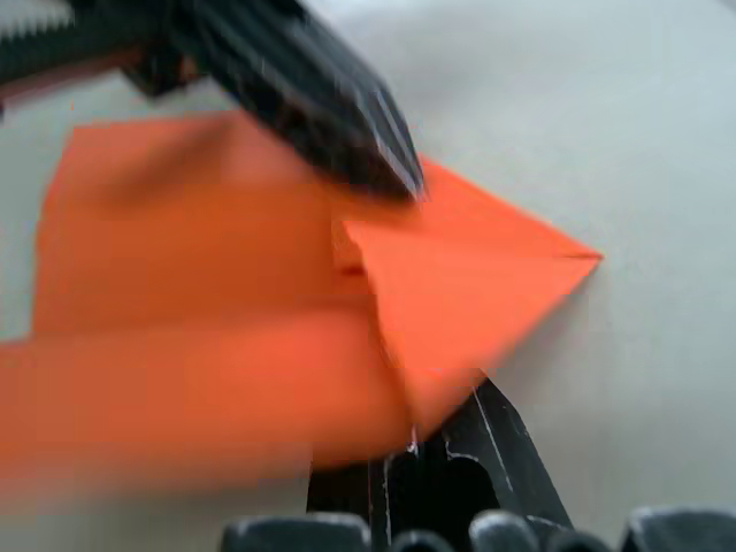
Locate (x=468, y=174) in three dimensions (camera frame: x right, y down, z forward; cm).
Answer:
(3.0, -3.0, 13.6)

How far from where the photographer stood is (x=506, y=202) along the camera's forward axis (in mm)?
129

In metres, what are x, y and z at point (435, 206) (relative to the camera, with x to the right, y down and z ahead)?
(0.018, -0.018, 0.120)

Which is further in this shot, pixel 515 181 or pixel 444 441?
pixel 515 181

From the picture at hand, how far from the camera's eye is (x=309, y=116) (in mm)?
108

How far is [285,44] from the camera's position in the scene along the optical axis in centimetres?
10.5

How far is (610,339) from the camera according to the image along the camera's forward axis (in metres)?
0.102

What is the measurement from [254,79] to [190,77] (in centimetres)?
2.2

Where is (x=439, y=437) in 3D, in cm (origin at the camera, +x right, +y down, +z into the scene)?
(1.0, 2.4, 6.4)

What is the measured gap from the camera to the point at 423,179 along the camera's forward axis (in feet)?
0.407

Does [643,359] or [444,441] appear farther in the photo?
[643,359]

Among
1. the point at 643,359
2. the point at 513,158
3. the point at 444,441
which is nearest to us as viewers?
the point at 444,441

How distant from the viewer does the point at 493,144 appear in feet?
0.464

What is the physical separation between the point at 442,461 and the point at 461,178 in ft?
0.306

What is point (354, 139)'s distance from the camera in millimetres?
108

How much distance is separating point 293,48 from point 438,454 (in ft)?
0.304

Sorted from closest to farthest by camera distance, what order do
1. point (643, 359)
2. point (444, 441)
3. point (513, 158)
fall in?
point (444, 441)
point (643, 359)
point (513, 158)

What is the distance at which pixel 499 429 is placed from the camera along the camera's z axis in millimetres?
65

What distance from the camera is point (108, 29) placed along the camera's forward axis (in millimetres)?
99

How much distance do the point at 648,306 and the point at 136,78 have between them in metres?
0.137

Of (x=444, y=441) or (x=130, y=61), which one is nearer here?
(x=444, y=441)

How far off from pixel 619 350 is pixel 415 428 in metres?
0.060

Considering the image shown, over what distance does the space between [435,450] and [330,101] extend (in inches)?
3.16
